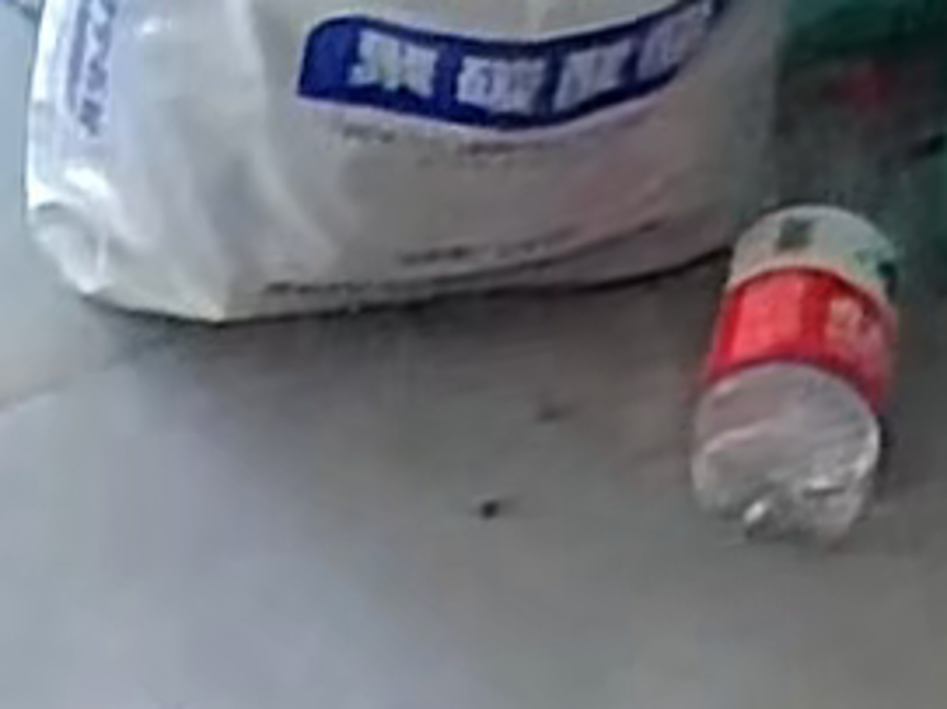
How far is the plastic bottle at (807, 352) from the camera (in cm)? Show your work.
Endpoints: (826, 205), (769, 532)
True size ≈ 15.9 cm
Size in pixels = √((826 − 769)² + (532 − 205)²) = 332 px
Focal length ≈ 2480 px
Depth = focal length × true size ÷ size in pixels = 2480 × 15.9 ÷ 332 = 118.8 cm
